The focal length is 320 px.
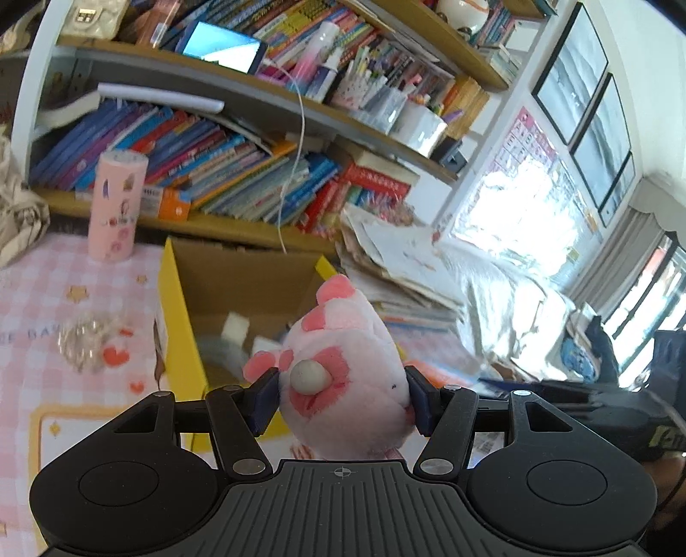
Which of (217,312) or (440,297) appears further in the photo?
(440,297)

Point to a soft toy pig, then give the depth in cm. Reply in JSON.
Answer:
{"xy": [343, 385], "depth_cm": 11.4}

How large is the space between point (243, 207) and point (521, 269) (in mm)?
1832

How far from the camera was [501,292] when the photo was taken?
4.605 feet

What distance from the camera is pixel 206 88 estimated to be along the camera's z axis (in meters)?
0.50

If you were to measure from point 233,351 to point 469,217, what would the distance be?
125.9 cm

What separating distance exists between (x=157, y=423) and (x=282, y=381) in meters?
0.06

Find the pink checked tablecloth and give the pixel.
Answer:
(51, 291)

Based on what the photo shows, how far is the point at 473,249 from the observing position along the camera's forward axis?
4.741ft

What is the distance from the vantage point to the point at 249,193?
2.055ft

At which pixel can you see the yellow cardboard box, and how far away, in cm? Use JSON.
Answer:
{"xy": [179, 342], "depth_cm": 26.5}

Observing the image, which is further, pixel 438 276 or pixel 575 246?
pixel 575 246

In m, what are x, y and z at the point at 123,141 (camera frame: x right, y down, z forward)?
(-0.401, -0.280, 0.429)

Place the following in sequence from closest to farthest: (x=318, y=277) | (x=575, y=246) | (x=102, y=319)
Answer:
(x=102, y=319)
(x=318, y=277)
(x=575, y=246)

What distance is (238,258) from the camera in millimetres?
406

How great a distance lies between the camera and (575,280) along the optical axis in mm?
2710

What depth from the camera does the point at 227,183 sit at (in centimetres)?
58.3

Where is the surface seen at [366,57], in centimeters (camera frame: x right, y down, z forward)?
(4.4, -46.4, 49.5)

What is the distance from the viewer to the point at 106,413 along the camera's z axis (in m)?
0.24

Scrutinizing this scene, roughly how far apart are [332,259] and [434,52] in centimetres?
56.8

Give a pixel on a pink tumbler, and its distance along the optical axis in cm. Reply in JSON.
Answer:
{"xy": [116, 205], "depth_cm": 36.6}
